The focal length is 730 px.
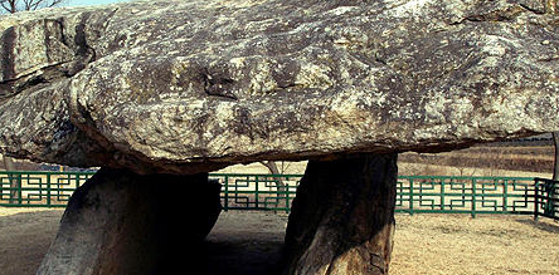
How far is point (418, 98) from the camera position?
433 centimetres

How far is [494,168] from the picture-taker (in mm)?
22648

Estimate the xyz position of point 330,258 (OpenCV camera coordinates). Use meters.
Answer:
(0.43, 1.02, 6.27)

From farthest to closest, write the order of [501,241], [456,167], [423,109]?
[456,167]
[501,241]
[423,109]

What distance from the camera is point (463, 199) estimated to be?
13.2 metres

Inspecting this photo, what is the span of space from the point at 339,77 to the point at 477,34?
3.06 feet

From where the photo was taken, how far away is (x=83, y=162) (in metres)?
6.21

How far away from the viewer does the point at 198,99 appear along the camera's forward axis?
184 inches

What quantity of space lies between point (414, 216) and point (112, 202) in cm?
741

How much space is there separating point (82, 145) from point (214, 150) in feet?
6.54

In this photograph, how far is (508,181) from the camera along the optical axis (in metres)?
14.1

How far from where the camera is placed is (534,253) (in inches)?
384

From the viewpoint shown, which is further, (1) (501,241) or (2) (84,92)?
(1) (501,241)

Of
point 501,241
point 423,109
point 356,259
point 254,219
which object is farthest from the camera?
point 254,219

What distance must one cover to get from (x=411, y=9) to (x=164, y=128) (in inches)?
73.2

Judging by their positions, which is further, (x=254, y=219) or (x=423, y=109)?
(x=254, y=219)

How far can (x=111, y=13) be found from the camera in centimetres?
651

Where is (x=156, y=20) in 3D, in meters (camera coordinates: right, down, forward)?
(-1.02, -0.98, 6.01)

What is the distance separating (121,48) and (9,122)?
135 cm

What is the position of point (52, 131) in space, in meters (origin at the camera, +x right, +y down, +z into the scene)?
(-1.94, -0.05, 6.10)

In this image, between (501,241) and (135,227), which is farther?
(501,241)

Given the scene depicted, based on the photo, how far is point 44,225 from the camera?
11.7m

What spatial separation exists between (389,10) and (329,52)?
0.64 m
